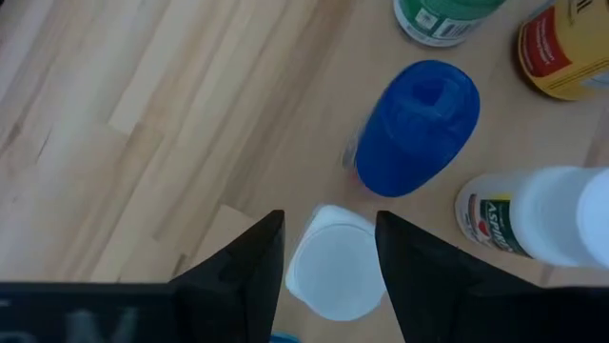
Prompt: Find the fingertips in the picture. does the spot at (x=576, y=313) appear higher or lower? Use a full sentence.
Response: The spot at (x=576, y=313) is lower in the picture.

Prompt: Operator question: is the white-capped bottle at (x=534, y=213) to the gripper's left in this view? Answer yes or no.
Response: no

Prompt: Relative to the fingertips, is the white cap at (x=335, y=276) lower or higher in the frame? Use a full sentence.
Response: In the frame, the white cap at (x=335, y=276) appears lower than the fingertips.

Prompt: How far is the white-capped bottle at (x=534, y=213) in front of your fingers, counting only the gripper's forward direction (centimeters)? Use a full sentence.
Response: Measured along the approach axis, the fingertips are short of the white-capped bottle at (x=534, y=213) by 3.7 cm.

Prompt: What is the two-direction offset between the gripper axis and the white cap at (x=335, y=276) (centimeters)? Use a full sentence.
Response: It's 0.2 cm to the right and 2.7 cm down in the gripper's frame.

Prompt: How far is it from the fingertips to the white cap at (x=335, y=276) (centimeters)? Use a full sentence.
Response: Right now, the white cap at (x=335, y=276) is 2.8 cm from the gripper tips.

